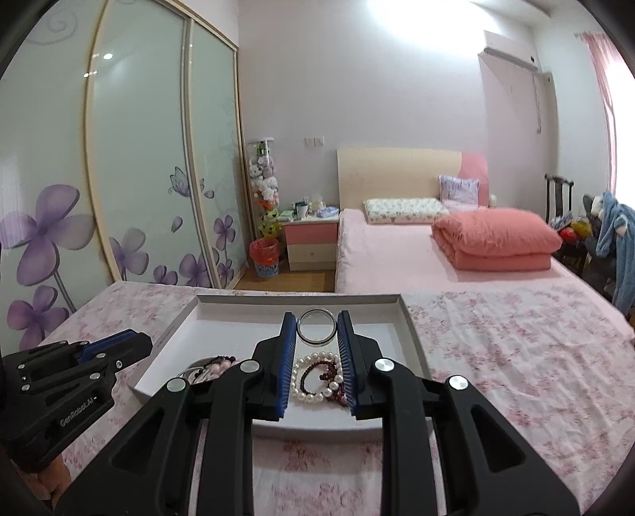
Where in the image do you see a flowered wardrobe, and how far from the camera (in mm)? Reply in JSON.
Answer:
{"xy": [139, 179], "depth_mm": 947}

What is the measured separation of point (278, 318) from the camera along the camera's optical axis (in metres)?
0.36

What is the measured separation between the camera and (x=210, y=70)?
1.38 metres

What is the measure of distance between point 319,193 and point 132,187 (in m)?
1.60

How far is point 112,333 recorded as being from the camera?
0.31 meters

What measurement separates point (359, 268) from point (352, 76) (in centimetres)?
179.2

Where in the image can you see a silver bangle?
(316,328)

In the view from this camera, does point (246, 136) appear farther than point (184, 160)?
Yes

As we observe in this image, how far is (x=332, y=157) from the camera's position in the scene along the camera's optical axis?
207.3 cm

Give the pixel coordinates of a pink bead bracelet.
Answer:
(216, 363)

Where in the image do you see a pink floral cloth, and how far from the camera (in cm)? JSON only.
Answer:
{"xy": [516, 357], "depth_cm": 21.8}

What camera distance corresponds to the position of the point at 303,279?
202.5 centimetres

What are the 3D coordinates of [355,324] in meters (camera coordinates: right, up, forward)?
(0.054, -0.094, 0.335)

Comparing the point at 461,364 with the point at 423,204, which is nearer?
the point at 461,364

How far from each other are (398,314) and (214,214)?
166.8cm

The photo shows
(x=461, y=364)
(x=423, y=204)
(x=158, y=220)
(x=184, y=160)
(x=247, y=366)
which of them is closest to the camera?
(x=247, y=366)

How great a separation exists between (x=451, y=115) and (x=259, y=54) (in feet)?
6.33

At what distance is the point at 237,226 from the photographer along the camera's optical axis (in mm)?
2073

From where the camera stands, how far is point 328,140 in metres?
2.02

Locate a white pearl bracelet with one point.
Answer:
(314,381)

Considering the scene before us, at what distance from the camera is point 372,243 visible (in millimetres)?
1432

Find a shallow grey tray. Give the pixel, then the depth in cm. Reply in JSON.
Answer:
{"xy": [413, 337], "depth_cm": 26.6}

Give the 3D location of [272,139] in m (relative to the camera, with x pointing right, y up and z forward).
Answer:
(-0.389, 1.028, 1.945)
